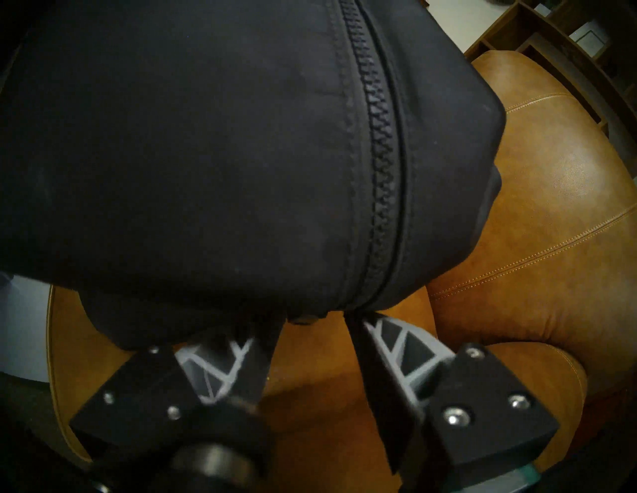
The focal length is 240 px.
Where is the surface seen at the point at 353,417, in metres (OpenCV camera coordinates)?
(0.036, 0.169, 0.213)

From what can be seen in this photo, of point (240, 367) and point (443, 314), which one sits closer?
point (240, 367)

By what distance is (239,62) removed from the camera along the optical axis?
0.049m

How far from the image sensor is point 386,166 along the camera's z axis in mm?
60

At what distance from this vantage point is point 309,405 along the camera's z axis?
22.9 centimetres

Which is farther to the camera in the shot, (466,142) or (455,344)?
(455,344)

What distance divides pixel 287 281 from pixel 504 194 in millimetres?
484

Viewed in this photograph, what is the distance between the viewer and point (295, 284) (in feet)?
0.203

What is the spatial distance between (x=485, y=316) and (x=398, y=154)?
44.9 centimetres

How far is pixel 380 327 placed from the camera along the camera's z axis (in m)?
0.088

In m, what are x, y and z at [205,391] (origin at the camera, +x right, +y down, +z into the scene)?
(-0.033, 0.046, 0.067)

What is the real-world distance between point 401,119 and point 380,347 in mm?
70

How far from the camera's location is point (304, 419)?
0.725 feet

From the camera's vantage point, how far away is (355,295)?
7.6cm

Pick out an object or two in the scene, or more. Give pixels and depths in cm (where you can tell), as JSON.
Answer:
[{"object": "bag", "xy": [172, 155]}, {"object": "zipper", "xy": [382, 172], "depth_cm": 6.0}]

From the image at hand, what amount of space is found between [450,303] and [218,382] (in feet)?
1.493

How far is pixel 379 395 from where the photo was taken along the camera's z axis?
0.242 ft

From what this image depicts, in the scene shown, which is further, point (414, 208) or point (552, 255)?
point (552, 255)
